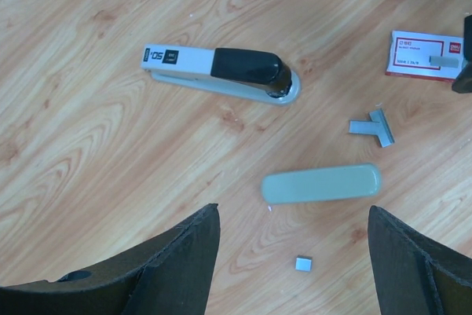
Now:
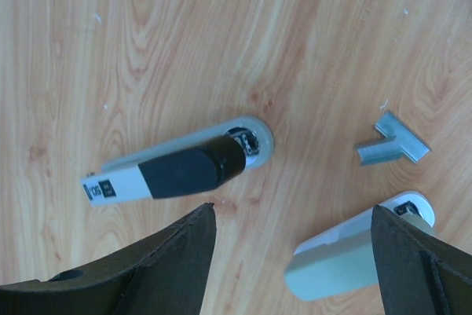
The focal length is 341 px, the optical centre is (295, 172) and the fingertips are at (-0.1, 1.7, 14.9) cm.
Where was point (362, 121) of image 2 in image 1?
[361, 108]
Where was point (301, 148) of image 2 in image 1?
[315, 107]
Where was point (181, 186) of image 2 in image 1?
[243, 73]
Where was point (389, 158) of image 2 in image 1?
[367, 135]
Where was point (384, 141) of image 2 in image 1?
[370, 123]
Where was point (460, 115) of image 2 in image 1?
[418, 130]
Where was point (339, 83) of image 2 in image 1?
[359, 79]
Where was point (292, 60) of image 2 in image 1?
[338, 53]
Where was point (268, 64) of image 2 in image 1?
[322, 48]
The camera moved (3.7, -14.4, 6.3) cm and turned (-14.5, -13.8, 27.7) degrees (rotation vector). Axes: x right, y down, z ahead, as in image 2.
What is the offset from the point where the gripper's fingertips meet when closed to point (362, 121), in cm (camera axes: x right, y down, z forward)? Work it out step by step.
Same point in image 1: (361, 108)
Lens distortion: small
Without the rotation = (361, 108) rotated by (14.5, 13.8, -27.7) degrees = (392, -43)
Parallax in y = -43 − 121 = -164 px
Pixels from centre = -43 − 172 = -215 px
Depth = (focal length × move down − pixels from centre × move ahead) ÷ parallax = (341 × (-14.4) − (-215) × 6.3) ÷ (-164) = (-4910.4 − (-1354.5)) ÷ (-164) = -3555.9 ÷ (-164) = 21.7 cm
Right of the camera = (x − centre x) × depth ÷ focal length = (362 − 295) × 21.7 ÷ 341 = 4.3 cm
Down from the camera = (y − centre y) × depth ÷ focal length = (121 − 172) × 21.7 ÷ 341 = -3.2 cm
From the fingertips = (right, down, depth) − fingertips = (4.3, -3.2, 21.7) − (-0.1, 1.7, 14.9) = (4.4, -4.9, 6.8) cm
Between the fingers? no
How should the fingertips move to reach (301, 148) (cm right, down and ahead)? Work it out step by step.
Same point in image 1: (315, 107)
Lens distortion: small
Without the rotation = (315, 107) rotated by (14.5, 13.8, -27.7) degrees = (343, -13)
Parallax in y = -13 − 148 = -161 px
Pixels from centre = -13 − 172 = -185 px
Depth = (focal length × move down − pixels from centre × move ahead) ÷ parallax = (341 × (-14.4) − (-185) × 6.3) ÷ (-161) = (-4910.4 − (-1165.5)) ÷ (-161) = -3744.9 ÷ (-161) = 23.3 cm
Right of the camera = (x − centre x) × depth ÷ focal length = (301 − 295) × 23.3 ÷ 341 = 0.4 cm
Down from the camera = (y − centre y) × depth ÷ focal length = (148 − 172) × 23.3 ÷ 341 = -1.6 cm
From the fingertips = (right, down, depth) − fingertips = (0.4, -1.6, 23.3) − (-0.1, 1.7, 14.9) = (0.5, -3.3, 8.4) cm
Between the fingers? no
